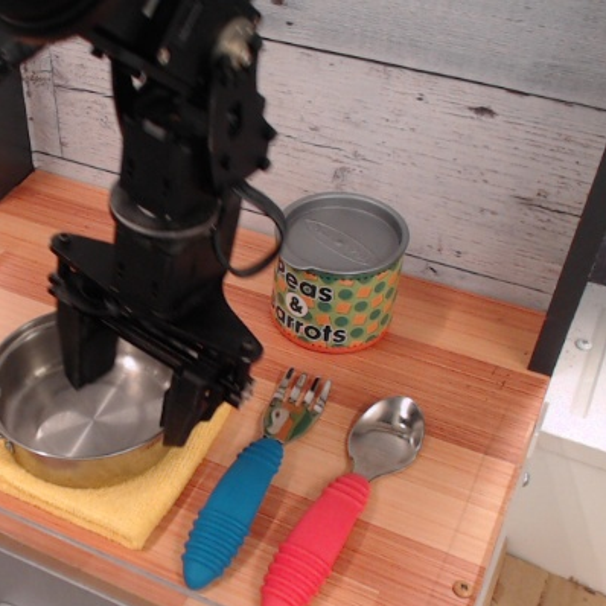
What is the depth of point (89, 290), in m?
0.386
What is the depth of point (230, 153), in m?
0.310
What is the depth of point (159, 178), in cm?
31.7
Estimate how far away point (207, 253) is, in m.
0.357
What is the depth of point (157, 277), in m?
0.344
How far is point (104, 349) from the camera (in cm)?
41.7
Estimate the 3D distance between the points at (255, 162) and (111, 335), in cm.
11.8
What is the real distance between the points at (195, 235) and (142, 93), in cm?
5.3
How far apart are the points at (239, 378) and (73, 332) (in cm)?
7.7
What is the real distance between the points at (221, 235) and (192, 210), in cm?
3.4
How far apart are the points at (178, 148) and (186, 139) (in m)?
0.004
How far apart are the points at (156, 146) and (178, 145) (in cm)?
1.0
